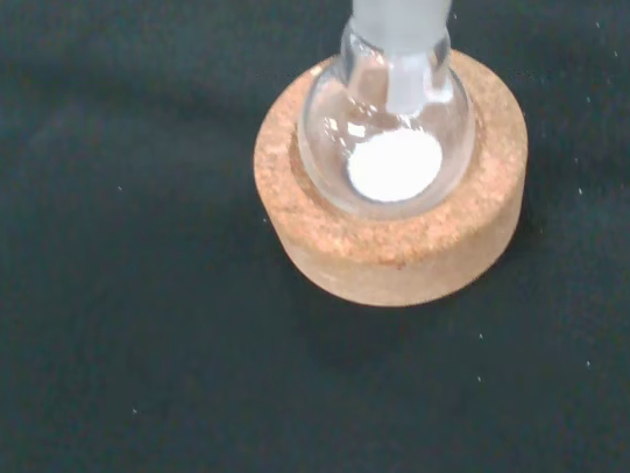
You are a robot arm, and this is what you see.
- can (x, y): No can in this image.
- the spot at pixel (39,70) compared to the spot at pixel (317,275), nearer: The spot at pixel (317,275).
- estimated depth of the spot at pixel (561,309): 0.200 meters.
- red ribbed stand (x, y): Red ribbed stand not visible.
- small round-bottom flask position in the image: (384,135)
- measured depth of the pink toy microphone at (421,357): Pink toy microphone not found.
